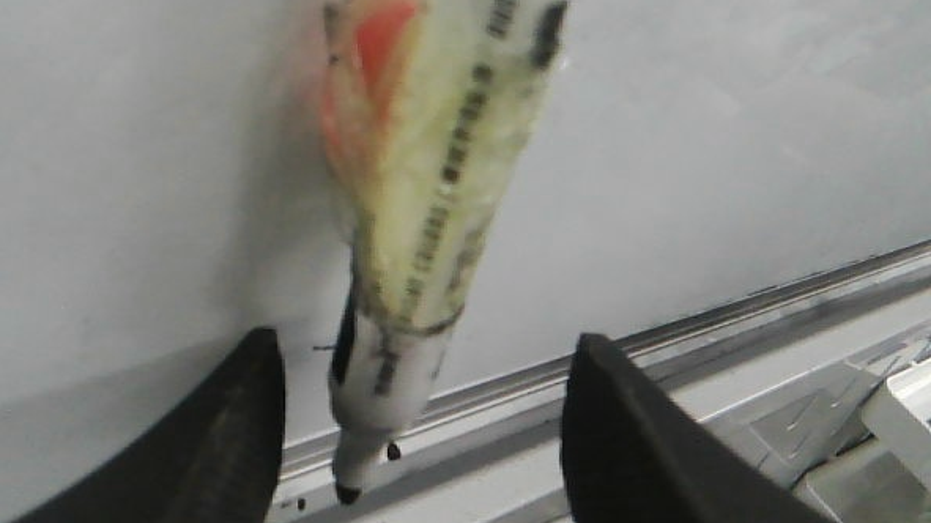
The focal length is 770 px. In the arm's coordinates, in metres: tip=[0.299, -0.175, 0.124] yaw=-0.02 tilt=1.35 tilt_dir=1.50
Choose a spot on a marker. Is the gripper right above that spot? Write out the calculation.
Marker: pixel (446, 30)
Where the gripper would land: (425, 384)
Offset right in the image ~ -0.014 m, after correcting for the viewing angle (in raw pixels, the point is right of the landing spot)
Offset up in the image ~ -0.013 m, after correcting for the viewing angle (in raw pixels, the point is above the landing spot)
Image right, in the arm's axes = (cos(yaw), sin(yaw)) = (cos(-0.02), sin(-0.02)) = (1.000, -0.020)
Image up, in the arm's axes = (-sin(yaw), cos(yaw)) = (0.020, 1.000)
Move = offset right * image right + offset up * image up = -0.014 * (1.000, -0.020) + (-0.013) * (0.020, 1.000) = (-0.014, -0.013) m
New position = tip + move = (0.299, -0.175) + (-0.014, -0.013) = (0.285, -0.188) m
Distance to move = sqrt((-0.014)**2 + (-0.013)**2) = 0.019 m
Lined up (within 0.02 m)? 0.019 < 0.02, so yes
